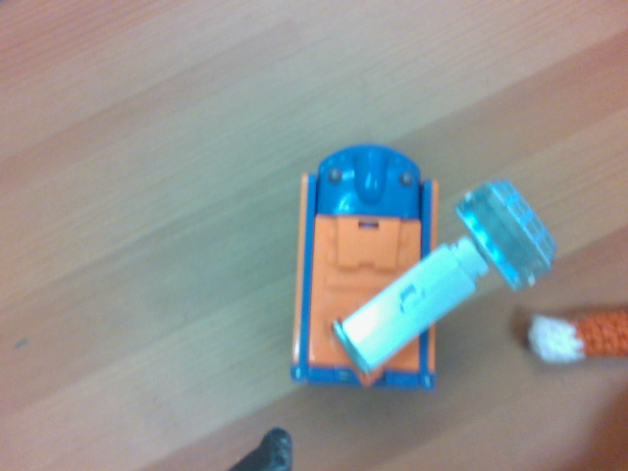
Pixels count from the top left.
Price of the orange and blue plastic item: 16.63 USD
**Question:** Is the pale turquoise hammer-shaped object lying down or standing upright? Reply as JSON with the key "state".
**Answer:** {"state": "lying down"}

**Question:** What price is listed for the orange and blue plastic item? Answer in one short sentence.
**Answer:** The listed price is 16.63 USD.

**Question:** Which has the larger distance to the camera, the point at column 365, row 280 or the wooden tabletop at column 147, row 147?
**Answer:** wooden tabletop

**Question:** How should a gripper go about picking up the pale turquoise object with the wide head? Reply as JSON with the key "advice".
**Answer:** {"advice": "Close the jaws across the handle and lift straight up gently, so the item underneath is not dragged along."}

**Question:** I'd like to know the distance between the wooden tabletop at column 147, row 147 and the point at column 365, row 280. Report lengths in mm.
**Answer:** 120

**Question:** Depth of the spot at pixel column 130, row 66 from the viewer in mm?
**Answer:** 264

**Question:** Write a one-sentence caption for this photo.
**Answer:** A pale turquoise hammer-shaped object rests across an orange and blue plastic item on a wooden surface.

